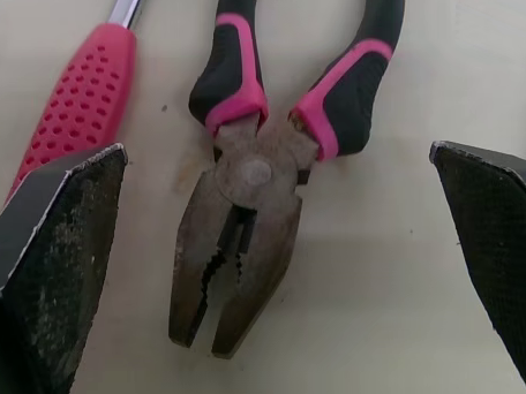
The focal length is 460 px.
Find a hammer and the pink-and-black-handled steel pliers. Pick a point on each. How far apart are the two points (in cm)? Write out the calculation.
Hammer: at (84, 111), depth ≈ 13.1 cm
Pink-and-black-handled steel pliers: at (242, 212), depth ≈ 11.5 cm
Gap across the image ≈ 5.3 cm
Depth gap = 13.1 − 11.5 = 1.6 cm
Straight-line distance = √(gap across the image² + depth gap²) = √(5.3² + 1.6²) = 5.5 cm
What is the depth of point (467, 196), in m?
0.086
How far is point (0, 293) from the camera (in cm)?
5.4
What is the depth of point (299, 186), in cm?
12.8
